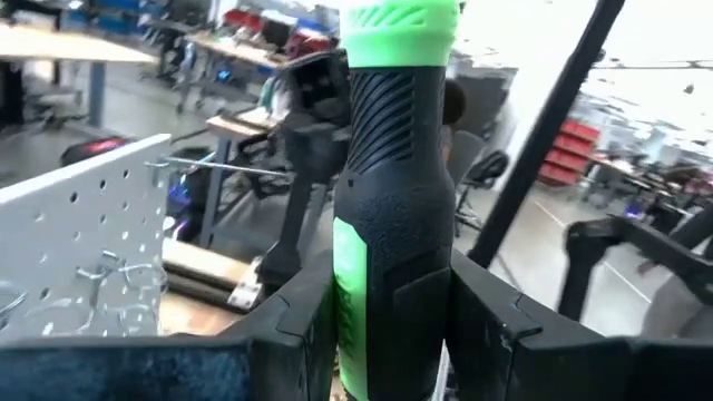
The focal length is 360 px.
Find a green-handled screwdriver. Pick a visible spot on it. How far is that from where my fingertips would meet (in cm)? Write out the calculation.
Where the fingertips would meet: pixel (392, 266), depth: about 11.0 cm
Green-handled screwdriver: pixel (394, 198), depth: about 7.6 cm
Forward = object depth - fingertip depth = 7.6 - 11.0 = -3.4 cm
Right of the fingertips: about -0.2 cm
Down from the fingertips: about -2.0 cm
Distance = sqrt(forward^2 + right^2 + down^2) = sqrt((-3.4)^2 + (-0.2)^2 + (-2.0)^2) = 3.9 cm
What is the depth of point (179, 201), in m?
2.115
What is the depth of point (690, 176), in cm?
448.1
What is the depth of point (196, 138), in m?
3.847
